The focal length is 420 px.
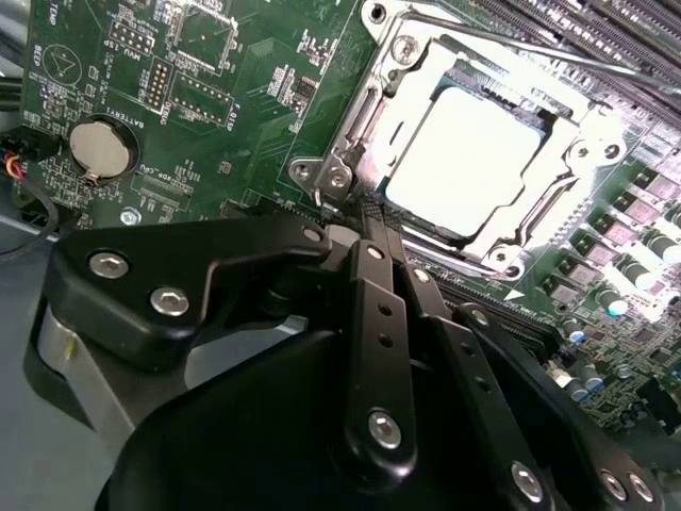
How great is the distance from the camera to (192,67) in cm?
13.6

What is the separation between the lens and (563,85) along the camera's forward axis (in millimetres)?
134

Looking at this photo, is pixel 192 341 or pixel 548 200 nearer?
pixel 192 341

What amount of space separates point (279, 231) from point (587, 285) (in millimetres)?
138

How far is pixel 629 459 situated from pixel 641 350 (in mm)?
135

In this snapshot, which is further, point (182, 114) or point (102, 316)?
point (182, 114)

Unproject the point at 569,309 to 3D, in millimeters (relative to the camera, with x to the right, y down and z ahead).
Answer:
(100, 24, 182)

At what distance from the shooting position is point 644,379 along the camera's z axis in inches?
7.97

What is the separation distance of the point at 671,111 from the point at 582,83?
3.3 cm

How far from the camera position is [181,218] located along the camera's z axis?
163 mm

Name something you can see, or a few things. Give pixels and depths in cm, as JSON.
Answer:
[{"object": "motherboard", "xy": [214, 86], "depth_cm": 13.9}]

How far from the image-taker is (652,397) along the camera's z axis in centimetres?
19.8

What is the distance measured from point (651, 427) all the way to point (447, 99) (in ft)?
0.63

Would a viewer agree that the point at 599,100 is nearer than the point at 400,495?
No

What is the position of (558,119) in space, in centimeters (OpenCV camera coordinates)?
(7.1, -4.3, 13.5)

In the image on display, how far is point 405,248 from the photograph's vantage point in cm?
16.6

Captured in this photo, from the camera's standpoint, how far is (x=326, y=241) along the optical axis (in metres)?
0.11

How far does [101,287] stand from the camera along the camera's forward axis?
2.68 inches
